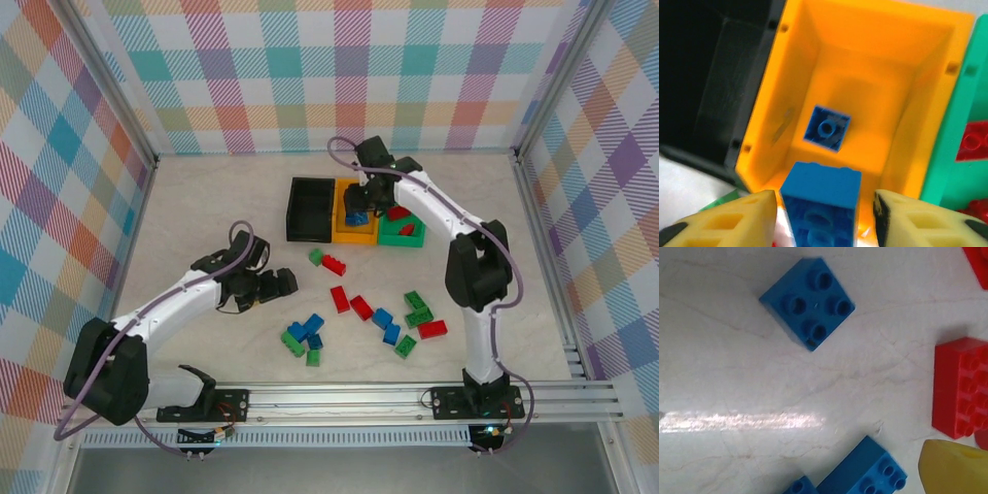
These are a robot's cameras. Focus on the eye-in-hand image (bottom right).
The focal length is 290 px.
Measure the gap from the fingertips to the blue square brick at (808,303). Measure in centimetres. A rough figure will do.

~6 cm

